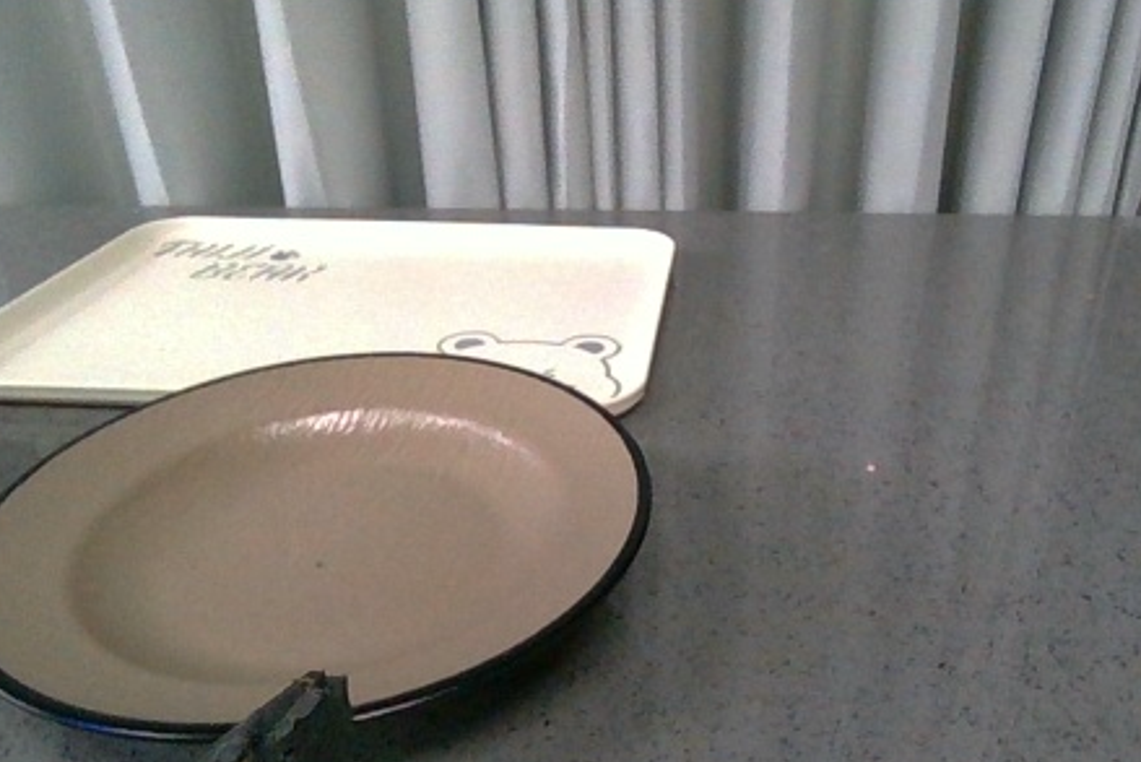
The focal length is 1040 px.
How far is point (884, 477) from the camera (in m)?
0.454
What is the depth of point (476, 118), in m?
0.760
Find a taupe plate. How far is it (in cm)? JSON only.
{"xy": [385, 524], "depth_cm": 38.8}
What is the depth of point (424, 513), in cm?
39.3
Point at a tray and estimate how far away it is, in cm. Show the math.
Location: (188, 302)
Edge pixels: (2, 308), (659, 318)
Apparent size = √((659 − 2)² + (318 − 308)²) = 657 px
True size ≈ 37.4 cm
Depth = focal length × true size ÷ apparent size = 1040 × 37.4 ÷ 657 = 59.2 cm
